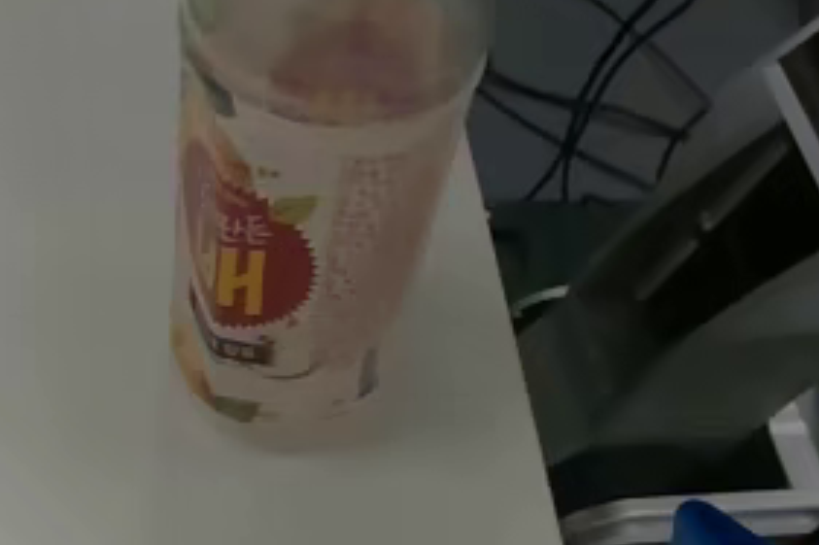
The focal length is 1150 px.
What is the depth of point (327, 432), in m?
0.334
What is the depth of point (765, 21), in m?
1.629
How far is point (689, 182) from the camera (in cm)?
70.1
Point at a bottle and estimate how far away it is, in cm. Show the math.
Location: (327, 120)
Edge pixels: (183, 50), (486, 58)
Size in the image = sqrt((486 - 183)^2 + (58 - 50)^2) = 303 px
Real size: about 6.4 cm
Distance = focal length * real size / size in the image = 1150 * 6.4 / 303 = 24.3 cm
